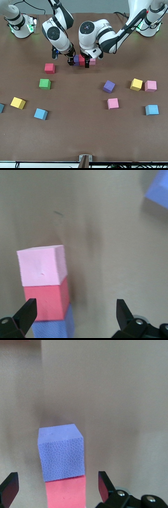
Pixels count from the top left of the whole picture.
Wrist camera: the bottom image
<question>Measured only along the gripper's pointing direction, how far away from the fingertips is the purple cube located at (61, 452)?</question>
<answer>~0.3 inches</answer>
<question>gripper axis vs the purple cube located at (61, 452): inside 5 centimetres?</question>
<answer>yes</answer>
